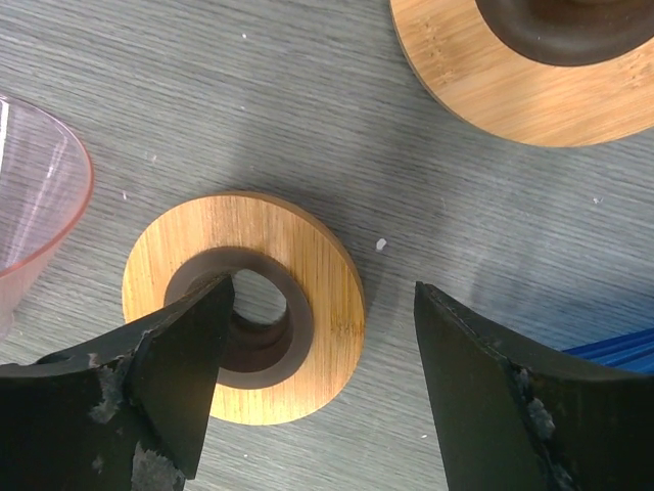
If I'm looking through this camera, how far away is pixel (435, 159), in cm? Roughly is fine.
15 cm from the camera.
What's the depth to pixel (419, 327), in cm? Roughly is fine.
Depth: 14 cm.
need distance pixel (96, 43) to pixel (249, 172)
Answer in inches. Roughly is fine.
I'd say 3 in.
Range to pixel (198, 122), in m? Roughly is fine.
I'd estimate 0.16 m.
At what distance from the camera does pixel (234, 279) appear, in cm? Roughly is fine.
Close to 18 cm.
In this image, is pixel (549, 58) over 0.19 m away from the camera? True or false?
False
